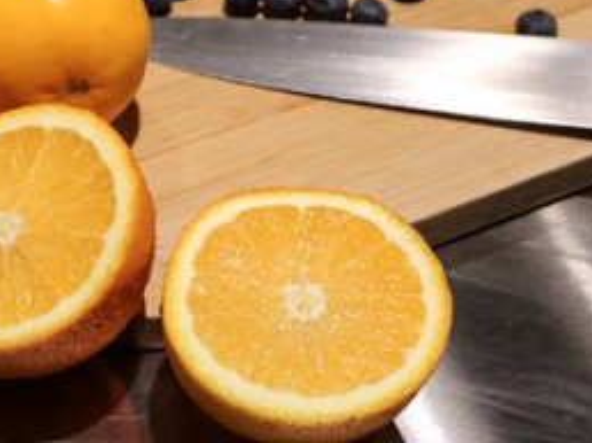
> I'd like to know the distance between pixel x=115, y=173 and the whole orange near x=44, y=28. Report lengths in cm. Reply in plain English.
Somewhere around 6.5 centimeters.
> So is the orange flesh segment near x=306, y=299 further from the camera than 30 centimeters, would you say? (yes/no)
Yes
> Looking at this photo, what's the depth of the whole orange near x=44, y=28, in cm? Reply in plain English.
72.1 centimeters.
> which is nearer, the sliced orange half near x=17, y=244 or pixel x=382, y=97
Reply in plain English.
Pretty sure it's the sliced orange half near x=17, y=244.
